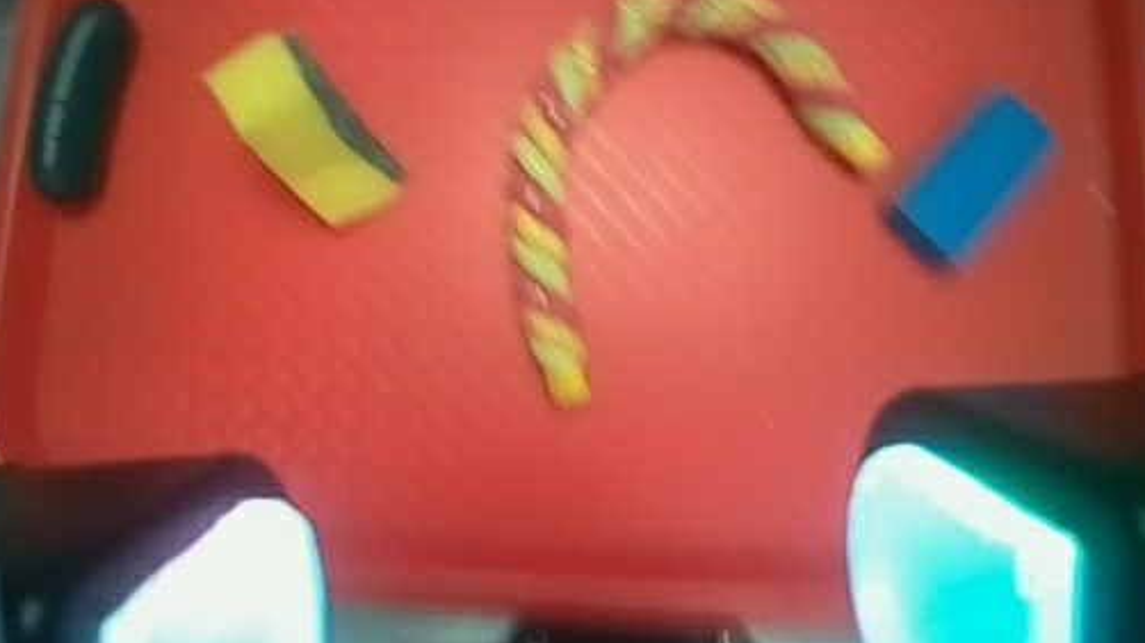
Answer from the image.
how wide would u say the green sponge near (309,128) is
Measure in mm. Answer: Looks like 30 mm.
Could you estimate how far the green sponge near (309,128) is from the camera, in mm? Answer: The green sponge near (309,128) sits about 214 mm away.
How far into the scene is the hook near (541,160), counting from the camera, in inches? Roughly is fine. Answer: It's 10 in away.
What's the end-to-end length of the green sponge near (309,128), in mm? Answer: 67 mm or so.
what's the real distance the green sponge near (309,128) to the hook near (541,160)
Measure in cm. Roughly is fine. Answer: Somewhere around 7 cm.
